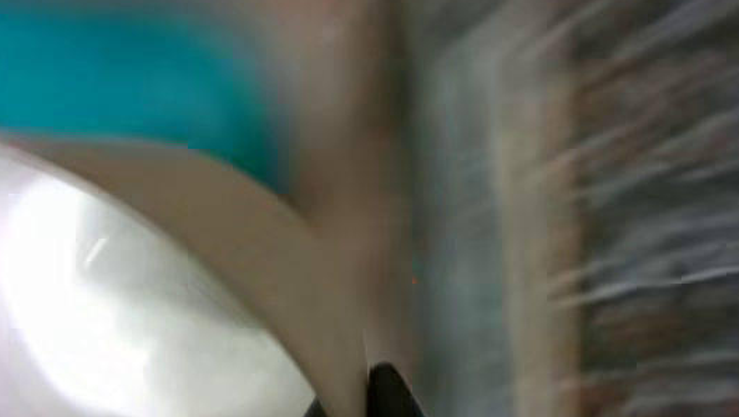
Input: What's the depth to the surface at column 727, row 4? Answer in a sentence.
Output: The z-distance from the camera to the surface at column 727, row 4 is 0.210 m.
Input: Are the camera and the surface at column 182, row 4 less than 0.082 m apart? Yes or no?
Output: no
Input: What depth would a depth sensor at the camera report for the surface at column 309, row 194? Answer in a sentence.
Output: The distance between the lens and the surface at column 309, row 194 is 0.202 m.
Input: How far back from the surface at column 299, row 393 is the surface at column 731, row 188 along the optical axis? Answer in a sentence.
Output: With the surface at column 299, row 393 set to zero depth, the surface at column 731, row 188 sits at 0.107 m.
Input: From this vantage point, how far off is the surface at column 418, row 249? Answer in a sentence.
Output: The camera depth at the surface at column 418, row 249 is 0.210 m.
